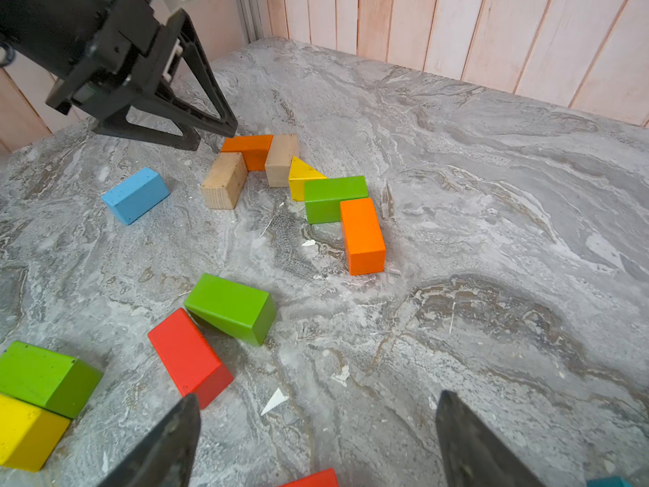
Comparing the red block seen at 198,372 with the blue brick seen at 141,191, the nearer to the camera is the red block.
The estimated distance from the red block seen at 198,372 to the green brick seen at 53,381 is ten centimetres.
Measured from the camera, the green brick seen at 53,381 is twenty centimetres away.
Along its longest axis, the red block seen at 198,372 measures six centimetres.
